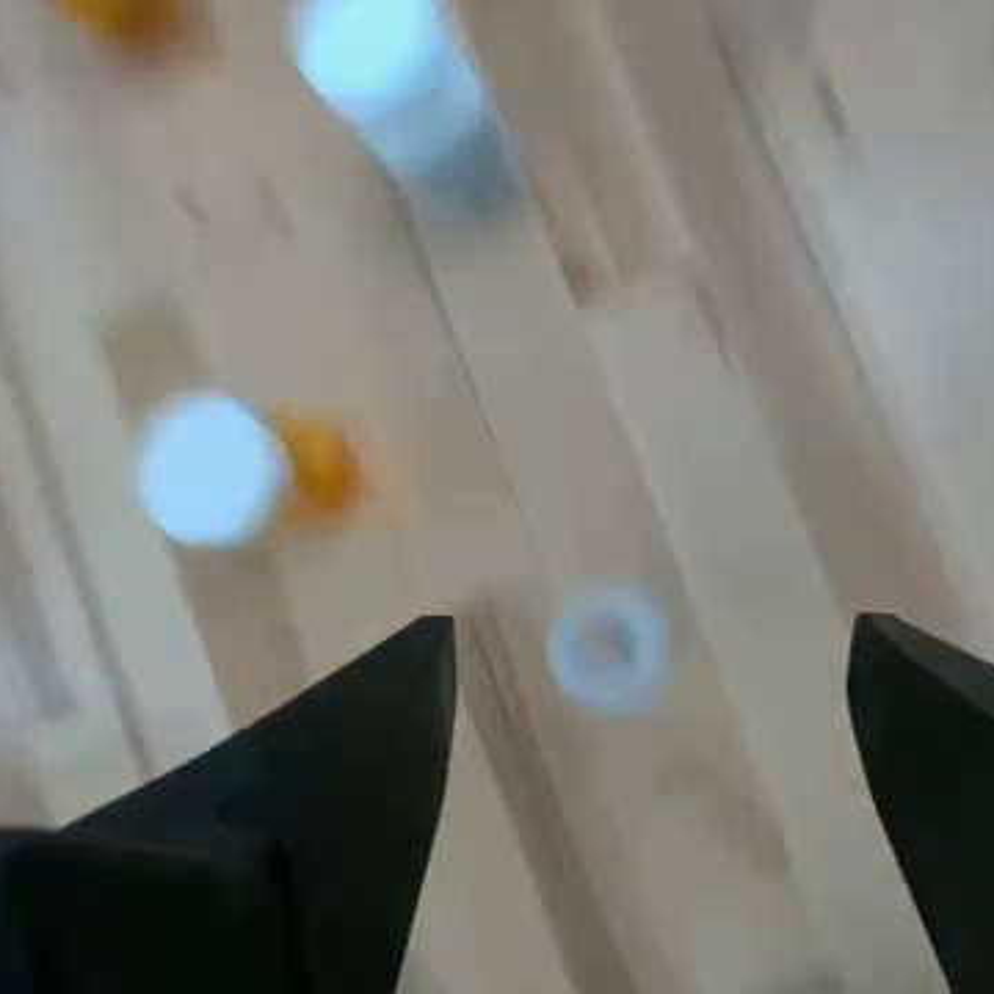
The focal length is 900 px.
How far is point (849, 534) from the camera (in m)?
0.294
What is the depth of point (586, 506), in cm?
31.0
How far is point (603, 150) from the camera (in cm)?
30.8
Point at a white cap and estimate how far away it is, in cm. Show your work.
Pixel: (211, 459)
Edge pixels: (155, 522), (258, 419)
Apparent size = √((258 − 155)² + (522 − 419)²) = 146 px
True size ≈ 4.5 cm
Distance from the camera = focal length × true size ÷ apparent size = 900 × 4.5 ÷ 146 = 27.7 cm
